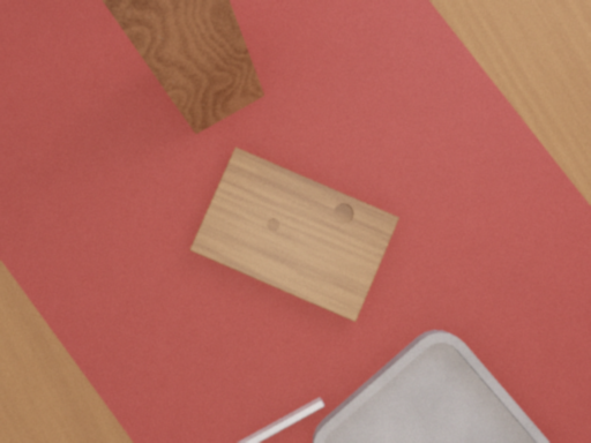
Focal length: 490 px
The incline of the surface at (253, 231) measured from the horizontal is 0°.
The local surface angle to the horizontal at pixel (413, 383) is 0°.
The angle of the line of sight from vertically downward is 3°.
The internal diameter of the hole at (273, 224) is 0.009m.
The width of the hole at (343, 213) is 0.015m.
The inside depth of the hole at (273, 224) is 0.004m.
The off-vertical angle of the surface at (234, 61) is 18°.
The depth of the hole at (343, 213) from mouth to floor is 0.005m.
